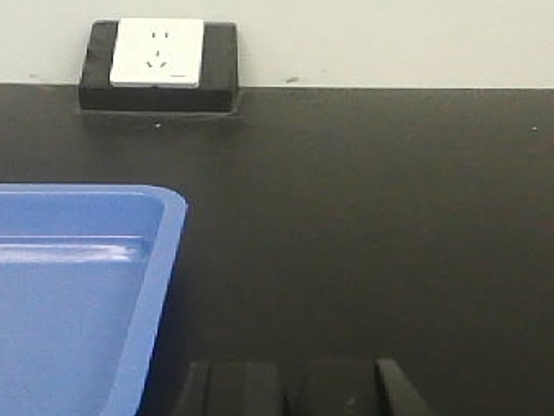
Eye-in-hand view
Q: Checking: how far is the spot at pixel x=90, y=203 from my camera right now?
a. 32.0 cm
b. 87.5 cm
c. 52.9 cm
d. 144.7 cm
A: c
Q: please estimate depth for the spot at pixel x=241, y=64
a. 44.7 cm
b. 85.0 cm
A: b
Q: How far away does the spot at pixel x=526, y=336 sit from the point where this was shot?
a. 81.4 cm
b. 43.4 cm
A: b
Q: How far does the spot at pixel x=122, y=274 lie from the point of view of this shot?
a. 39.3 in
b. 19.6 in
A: b
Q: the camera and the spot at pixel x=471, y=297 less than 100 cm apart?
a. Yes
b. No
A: a
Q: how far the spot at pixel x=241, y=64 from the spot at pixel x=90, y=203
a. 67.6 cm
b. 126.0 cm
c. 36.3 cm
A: c
